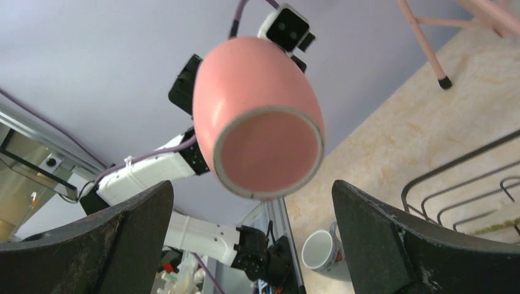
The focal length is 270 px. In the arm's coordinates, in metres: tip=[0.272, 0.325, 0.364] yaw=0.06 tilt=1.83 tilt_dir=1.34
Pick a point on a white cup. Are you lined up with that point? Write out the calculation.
White cup: at (324, 260)
Where the gripper would land if lowered vertically: (253, 185)
Offset right in the image: about -0.127 m, ignoring height (the point only appears right of the landing spot because of the viewpoint)
Offset up in the image: about 0.182 m, ignoring height (the point only appears below the landing spot because of the viewpoint)
Image right, in the arm's axes = (cos(yaw), sin(yaw)) = (cos(0.06), sin(0.06)) = (0.998, 0.060)
Image up, in the arm's axes = (-sin(yaw), cos(yaw)) = (-0.060, 0.998)
Move = offset right * image right + offset up * image up = -0.127 * (0.998, 0.060) + 0.182 * (-0.060, 0.998) = (-0.138, 0.174) m
Goal = tip + move = (0.272, 0.325) + (-0.138, 0.174) = (0.134, 0.499) m
Distance to move = sqrt((-0.138)^2 + 0.174^2) = 0.222 m
Lined up (within 0.02 m)? 0.222 >= 0.02, so no
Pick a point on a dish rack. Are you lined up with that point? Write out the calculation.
Dish rack: at (452, 196)
Where the gripper would land if lowered vertically: (253, 185)
Offset right in the image: about 0.091 m
Offset up in the image: about 0.206 m, ignoring height (the point only appears below the landing spot because of the viewpoint)
Image right, in the arm's axes = (cos(yaw), sin(yaw)) = (cos(0.06), sin(0.06)) = (0.998, 0.060)
Image up, in the arm's axes = (-sin(yaw), cos(yaw)) = (-0.060, 0.998)
Move = offset right * image right + offset up * image up = 0.091 * (0.998, 0.060) + 0.206 * (-0.060, 0.998) = (0.078, 0.211) m
Goal = tip + move = (0.272, 0.325) + (0.078, 0.211) = (0.350, 0.536) m
Distance to move = sqrt(0.078^2 + 0.211^2) = 0.225 m
Lined up (within 0.02 m)? 0.225 >= 0.02, so no
